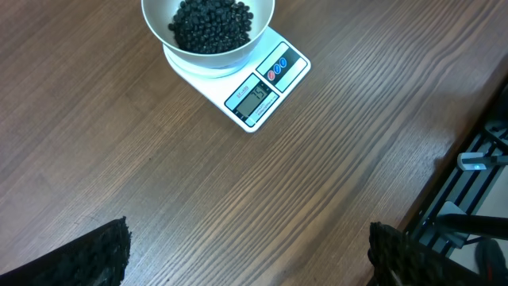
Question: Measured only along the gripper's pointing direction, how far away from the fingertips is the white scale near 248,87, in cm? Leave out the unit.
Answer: 31.0

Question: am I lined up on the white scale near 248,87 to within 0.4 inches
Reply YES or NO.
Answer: NO.

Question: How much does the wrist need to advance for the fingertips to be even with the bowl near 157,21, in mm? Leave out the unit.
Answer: 307

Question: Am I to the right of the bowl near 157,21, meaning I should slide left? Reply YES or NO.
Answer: YES.

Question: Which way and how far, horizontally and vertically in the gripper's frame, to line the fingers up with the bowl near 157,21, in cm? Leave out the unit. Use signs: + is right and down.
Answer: -13.0, -6.9

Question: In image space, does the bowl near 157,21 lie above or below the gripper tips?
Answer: Above.

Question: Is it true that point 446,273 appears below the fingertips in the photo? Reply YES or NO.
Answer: YES.

